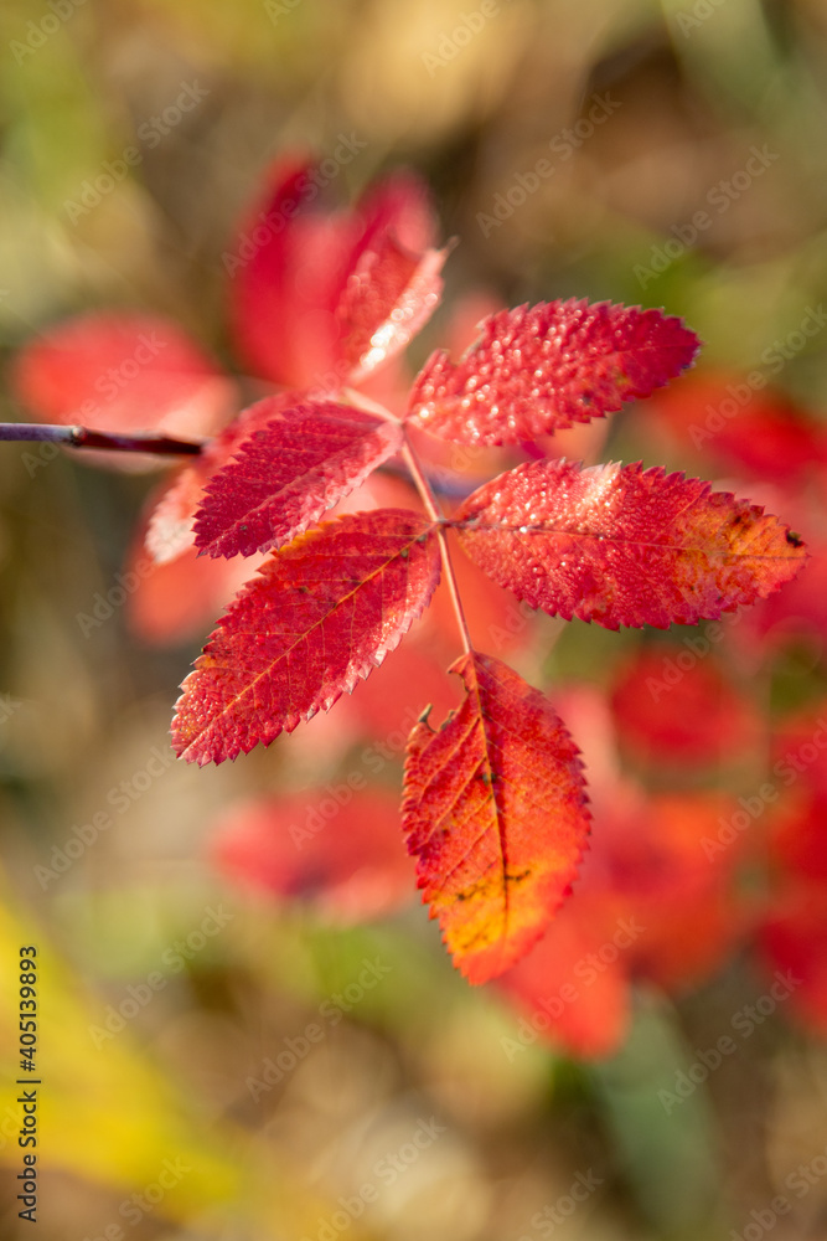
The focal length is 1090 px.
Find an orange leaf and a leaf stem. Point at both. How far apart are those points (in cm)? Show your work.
Orange leaf: pixel (495, 817), depth ≈ 9.3 cm
Leaf stem: pixel (442, 535), depth ≈ 9.6 cm
Gap in the image plane ≈ 2.5 cm
Depth gap = 9.6 − 9.3 = 0.3 cm
Straight-line distance = √(gap in the image plane² + depth gap²) = √(2.5² + 0.3²) = 2.5 cm
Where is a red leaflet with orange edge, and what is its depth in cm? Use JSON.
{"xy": [625, 542], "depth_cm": 8.7}
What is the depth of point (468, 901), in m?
0.093
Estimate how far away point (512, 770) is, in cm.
9.2
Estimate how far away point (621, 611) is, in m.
0.086
